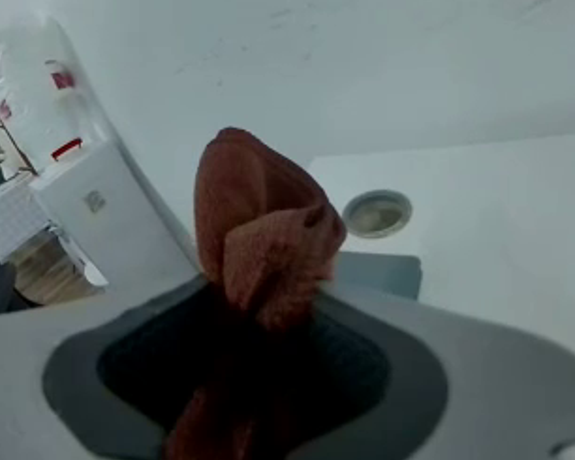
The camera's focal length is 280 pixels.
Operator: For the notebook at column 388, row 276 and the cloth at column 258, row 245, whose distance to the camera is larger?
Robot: The notebook.
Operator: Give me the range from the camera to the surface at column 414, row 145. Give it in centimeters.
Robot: 35.2 cm.
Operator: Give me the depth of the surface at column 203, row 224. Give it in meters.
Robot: 0.107 m.
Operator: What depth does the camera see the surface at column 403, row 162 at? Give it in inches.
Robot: 12.8 in.
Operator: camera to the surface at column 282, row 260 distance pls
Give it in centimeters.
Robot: 9.7 cm.
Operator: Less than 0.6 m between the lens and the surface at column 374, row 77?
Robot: Yes.
